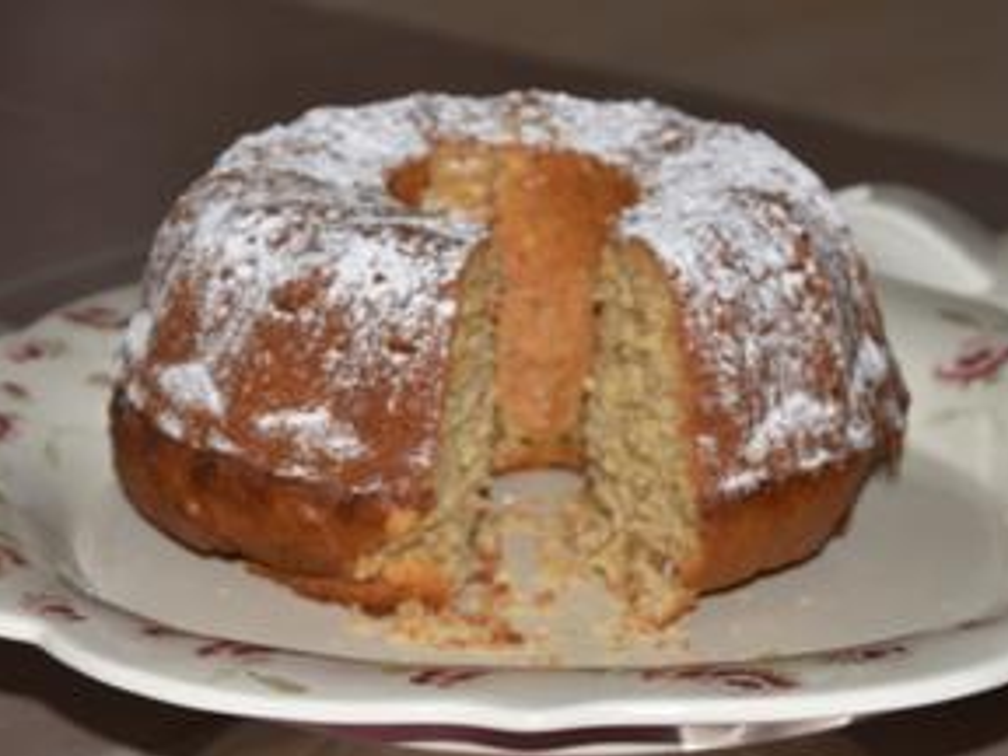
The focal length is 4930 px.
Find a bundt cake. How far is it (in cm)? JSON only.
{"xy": [505, 351], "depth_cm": 130.7}
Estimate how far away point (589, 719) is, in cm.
109.4
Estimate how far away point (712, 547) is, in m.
1.22
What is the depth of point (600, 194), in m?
1.28
